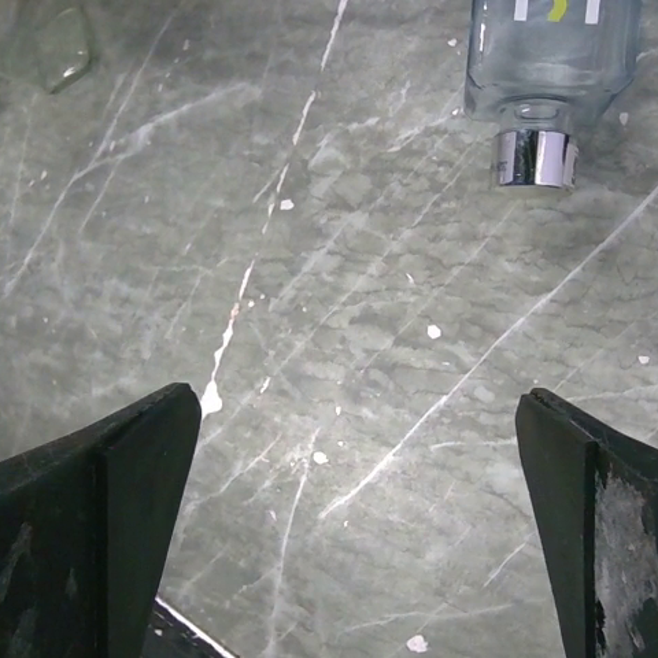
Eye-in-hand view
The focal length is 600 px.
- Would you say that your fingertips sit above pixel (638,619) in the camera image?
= yes
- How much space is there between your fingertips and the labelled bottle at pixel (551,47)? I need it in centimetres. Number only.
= 14.8
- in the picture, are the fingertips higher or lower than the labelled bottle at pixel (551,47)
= lower
